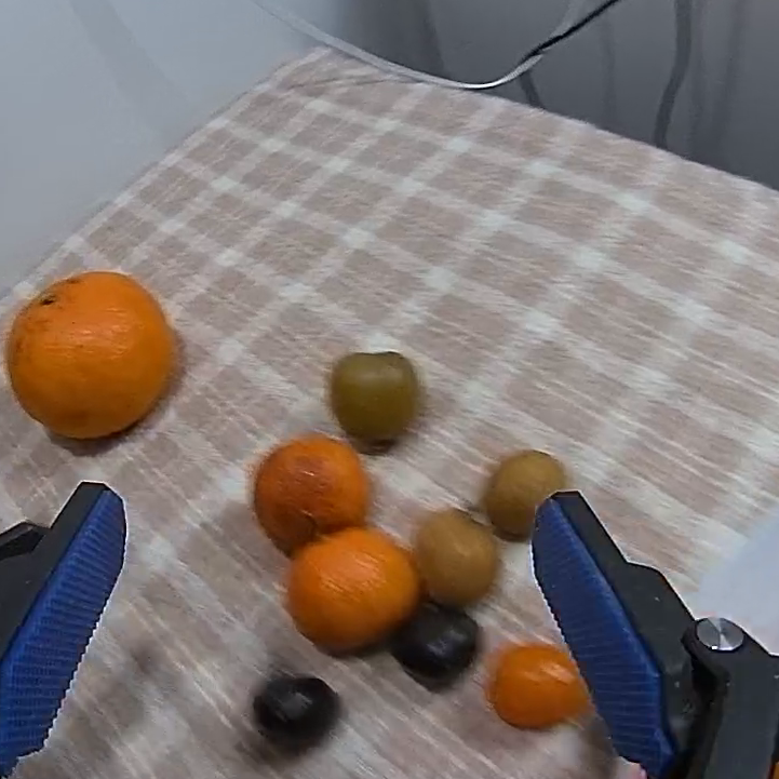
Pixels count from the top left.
Suppose a robot drags the rounder orange @ 93,346 a little to the right. Relative to the image, is that away from the centre or toward the centre?

toward the centre

Suppose two grippers wait at opposite side edges of the image. Which one, right or left, has the longer reach to the rounder orange @ 93,346?

right

If the arm's fingers were set just wide enough for the rounder orange @ 93,346, would they be too narrow for the green fruit @ 375,389?

no

Standing equally far from each, which of the green fruit @ 375,389 or the rounder orange @ 93,346 would call for the longer focal length to fill the shot?

the green fruit

Pulling the pink-and-white checked cloth @ 645,317 to centre it in the picture: is the trailing edge its right or left side?

right

